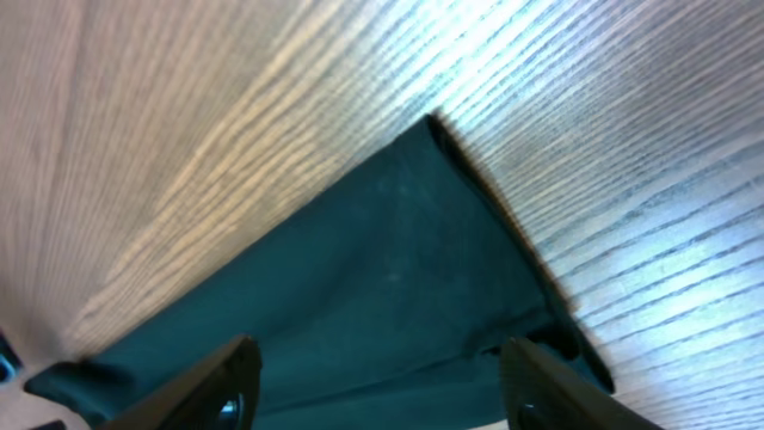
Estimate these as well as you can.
Question: How far past the fingertips, in the pointing direction, is the dark fabric at (380, 293)? Roughly is fine.
Answer: 12 cm

